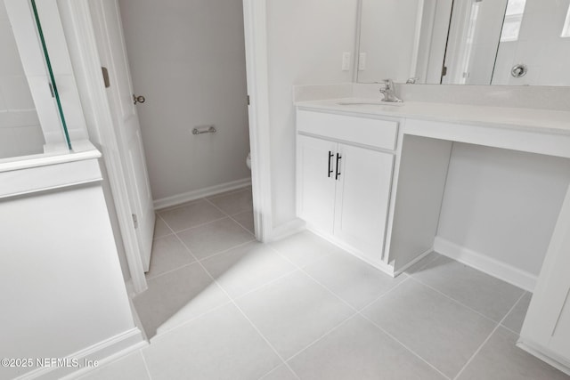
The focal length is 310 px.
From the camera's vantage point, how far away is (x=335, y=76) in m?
2.13

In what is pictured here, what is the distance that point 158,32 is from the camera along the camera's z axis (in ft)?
7.69

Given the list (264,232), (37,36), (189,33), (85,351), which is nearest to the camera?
(37,36)

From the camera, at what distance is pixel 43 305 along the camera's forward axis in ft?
3.59

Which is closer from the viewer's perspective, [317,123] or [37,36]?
[37,36]

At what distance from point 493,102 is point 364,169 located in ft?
2.40

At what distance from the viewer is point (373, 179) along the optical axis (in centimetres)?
160

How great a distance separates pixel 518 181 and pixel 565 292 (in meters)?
0.65

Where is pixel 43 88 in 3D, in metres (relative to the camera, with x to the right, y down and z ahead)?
(-0.92, -0.38, 1.16)

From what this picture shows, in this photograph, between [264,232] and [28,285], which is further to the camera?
[264,232]

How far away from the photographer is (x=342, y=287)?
5.49ft

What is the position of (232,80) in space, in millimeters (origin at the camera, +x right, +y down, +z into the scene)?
(-483, -1015, 2834)

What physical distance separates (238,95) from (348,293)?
2079mm

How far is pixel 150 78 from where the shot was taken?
7.88 feet

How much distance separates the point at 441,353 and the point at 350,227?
756 millimetres

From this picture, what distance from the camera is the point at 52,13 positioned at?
1.14 meters

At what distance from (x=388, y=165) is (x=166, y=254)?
1.49 meters

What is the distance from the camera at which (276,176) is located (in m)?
2.05

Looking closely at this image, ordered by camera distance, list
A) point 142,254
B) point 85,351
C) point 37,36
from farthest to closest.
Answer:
point 142,254, point 85,351, point 37,36

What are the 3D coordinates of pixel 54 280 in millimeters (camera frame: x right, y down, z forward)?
(-829, 327, 1101)

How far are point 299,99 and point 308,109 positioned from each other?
0.48ft

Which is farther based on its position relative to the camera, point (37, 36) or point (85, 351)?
point (85, 351)

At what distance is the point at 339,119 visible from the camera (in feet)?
5.56
